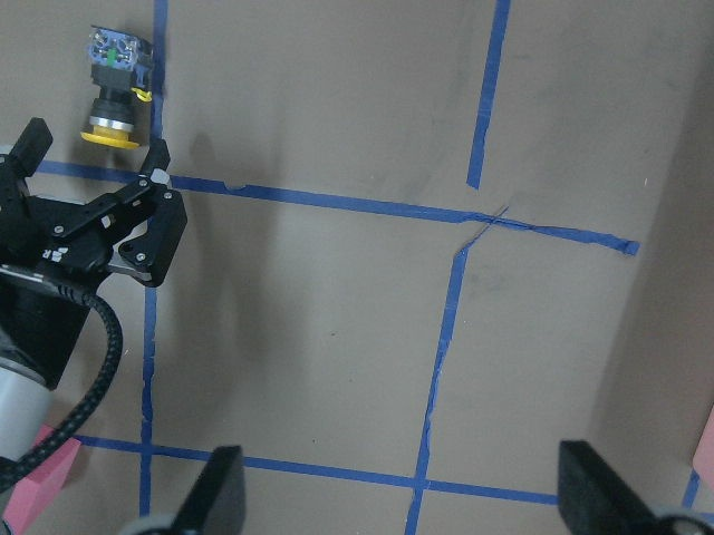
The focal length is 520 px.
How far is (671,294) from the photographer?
1.343ft

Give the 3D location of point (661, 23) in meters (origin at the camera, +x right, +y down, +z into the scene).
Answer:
(0.213, -0.173, 0.362)

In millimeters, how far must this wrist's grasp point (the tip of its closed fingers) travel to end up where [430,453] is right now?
311

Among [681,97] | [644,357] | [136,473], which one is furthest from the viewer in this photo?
[136,473]

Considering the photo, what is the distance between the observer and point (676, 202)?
0.391 meters

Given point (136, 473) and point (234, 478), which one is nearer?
point (234, 478)

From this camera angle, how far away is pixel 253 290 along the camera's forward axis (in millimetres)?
419

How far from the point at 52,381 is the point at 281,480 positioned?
0.246 metres

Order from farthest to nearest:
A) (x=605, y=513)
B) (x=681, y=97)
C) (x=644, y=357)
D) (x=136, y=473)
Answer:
1. (x=136, y=473)
2. (x=644, y=357)
3. (x=681, y=97)
4. (x=605, y=513)

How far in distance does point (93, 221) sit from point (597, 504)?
11.60 inches

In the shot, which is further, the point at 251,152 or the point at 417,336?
the point at 417,336

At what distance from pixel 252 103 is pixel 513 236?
222mm

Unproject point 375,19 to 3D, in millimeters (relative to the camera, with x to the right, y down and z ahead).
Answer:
(12, -178, 368)

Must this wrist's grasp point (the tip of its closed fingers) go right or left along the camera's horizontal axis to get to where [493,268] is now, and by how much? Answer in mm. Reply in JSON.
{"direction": "right", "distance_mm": 94}

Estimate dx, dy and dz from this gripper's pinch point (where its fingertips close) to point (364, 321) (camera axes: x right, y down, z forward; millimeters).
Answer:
(-8, -15, 262)

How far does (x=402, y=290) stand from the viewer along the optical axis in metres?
0.415

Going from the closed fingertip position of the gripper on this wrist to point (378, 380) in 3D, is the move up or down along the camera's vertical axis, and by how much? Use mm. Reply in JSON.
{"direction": "down", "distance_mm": 36}

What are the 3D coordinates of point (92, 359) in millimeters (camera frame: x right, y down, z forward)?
(-226, 77, 439)

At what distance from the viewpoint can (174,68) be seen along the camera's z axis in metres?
0.381

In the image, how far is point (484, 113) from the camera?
0.381 m

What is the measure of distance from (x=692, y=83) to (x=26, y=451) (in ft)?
1.565

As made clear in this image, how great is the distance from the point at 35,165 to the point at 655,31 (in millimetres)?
438

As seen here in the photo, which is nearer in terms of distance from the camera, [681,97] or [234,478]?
[234,478]

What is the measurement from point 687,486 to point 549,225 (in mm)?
270

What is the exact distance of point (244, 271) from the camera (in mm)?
416

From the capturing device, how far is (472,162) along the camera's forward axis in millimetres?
389

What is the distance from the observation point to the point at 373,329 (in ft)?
1.391
